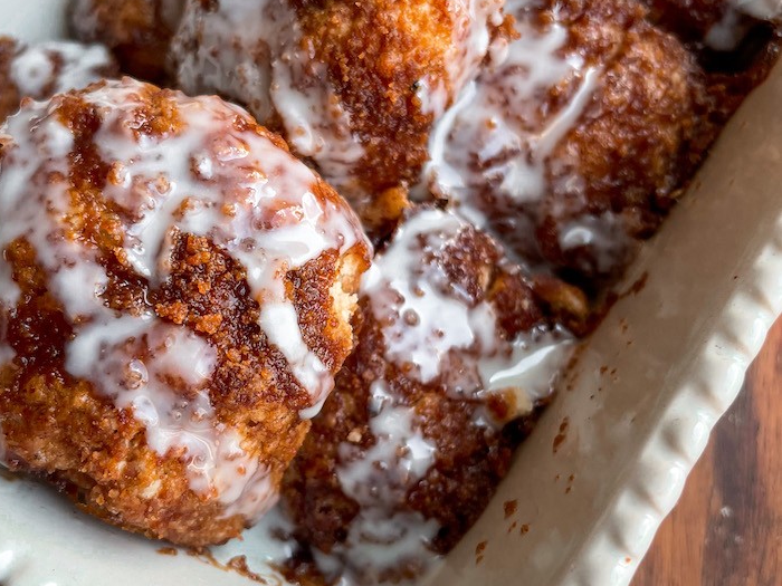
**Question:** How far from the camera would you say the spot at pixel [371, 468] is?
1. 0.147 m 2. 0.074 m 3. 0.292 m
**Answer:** 3.

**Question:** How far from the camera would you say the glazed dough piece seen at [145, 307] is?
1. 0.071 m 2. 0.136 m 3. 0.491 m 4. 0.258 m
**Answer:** 4.

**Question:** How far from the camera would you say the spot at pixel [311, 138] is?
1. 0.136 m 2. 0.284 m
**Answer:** 2.

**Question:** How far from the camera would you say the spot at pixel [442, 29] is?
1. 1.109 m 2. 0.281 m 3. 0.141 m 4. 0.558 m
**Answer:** 2.

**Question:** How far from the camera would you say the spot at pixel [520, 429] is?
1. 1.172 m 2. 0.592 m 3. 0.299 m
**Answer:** 3.

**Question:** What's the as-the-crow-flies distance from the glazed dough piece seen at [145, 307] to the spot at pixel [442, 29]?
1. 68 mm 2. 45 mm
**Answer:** 1.

